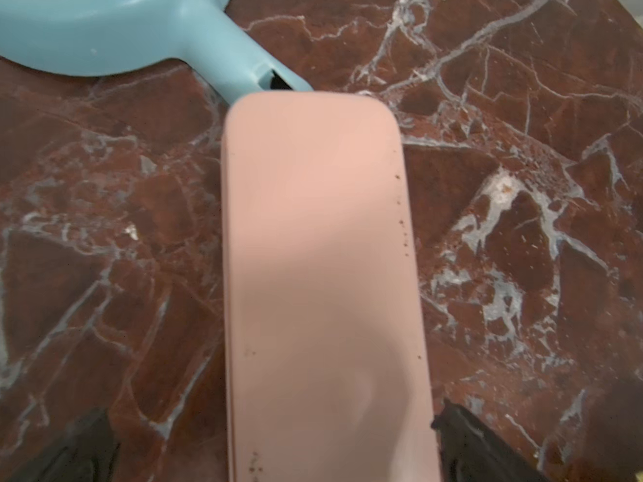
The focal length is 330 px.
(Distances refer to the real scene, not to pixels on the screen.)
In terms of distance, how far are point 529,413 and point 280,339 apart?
132 mm

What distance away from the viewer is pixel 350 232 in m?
0.12

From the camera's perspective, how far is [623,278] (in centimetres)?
20.2

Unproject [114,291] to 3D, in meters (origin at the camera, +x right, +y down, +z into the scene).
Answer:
(-0.085, 0.019, 0.124)

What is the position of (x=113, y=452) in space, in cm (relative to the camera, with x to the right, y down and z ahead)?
(-6.1, 5.8, 8.9)

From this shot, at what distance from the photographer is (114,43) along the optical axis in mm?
130

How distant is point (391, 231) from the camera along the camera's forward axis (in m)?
0.12

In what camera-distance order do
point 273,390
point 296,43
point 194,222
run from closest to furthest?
1. point 273,390
2. point 194,222
3. point 296,43

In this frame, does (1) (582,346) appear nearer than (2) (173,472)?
No

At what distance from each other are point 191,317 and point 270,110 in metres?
0.08

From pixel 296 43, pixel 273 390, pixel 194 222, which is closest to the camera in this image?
pixel 273 390

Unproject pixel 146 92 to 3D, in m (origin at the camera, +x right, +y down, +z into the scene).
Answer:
(-0.083, -0.066, 0.145)

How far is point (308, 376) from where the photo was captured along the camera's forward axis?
0.11 meters

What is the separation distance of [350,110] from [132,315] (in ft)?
0.38

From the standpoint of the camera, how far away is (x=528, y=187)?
0.20 metres

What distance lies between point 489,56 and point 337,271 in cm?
17.6

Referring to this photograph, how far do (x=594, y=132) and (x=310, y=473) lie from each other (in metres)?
0.24

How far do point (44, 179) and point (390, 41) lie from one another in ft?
0.62

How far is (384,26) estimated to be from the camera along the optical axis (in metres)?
0.19

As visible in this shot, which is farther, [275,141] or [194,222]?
[194,222]

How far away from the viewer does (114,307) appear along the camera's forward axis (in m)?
0.12

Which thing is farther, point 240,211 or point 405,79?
point 405,79

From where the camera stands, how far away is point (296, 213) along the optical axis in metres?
0.12
